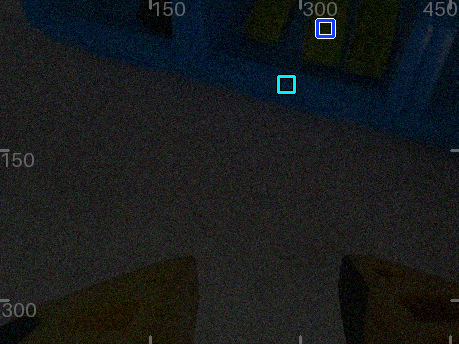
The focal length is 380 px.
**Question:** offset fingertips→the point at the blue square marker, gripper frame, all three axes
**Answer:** Right: 0.050 meters / up: 0.009 meters / forward: 0.264 meters

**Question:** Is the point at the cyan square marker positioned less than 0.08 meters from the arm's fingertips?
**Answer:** Nope

